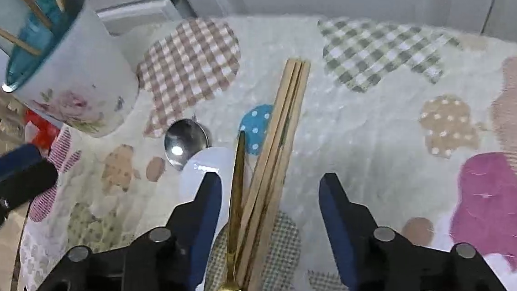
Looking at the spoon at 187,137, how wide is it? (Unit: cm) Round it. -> about 4 cm
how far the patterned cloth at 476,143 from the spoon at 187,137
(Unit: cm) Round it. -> about 21 cm
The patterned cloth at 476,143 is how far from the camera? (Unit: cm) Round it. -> about 16 cm
